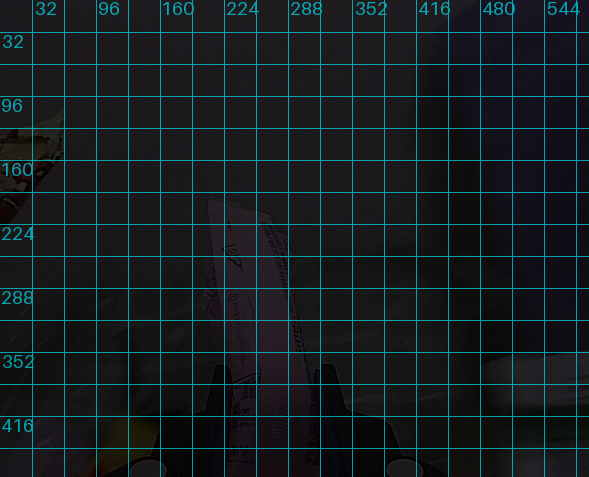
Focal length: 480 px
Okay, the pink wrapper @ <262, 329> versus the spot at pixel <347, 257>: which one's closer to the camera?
pink wrapper @ <262, 329>

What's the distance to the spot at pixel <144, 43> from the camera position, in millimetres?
358

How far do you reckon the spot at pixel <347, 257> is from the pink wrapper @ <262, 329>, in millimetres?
283

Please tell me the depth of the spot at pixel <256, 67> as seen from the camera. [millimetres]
365

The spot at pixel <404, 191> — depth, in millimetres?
408

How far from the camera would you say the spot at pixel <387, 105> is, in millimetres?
373

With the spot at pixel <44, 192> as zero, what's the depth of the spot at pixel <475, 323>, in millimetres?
-68

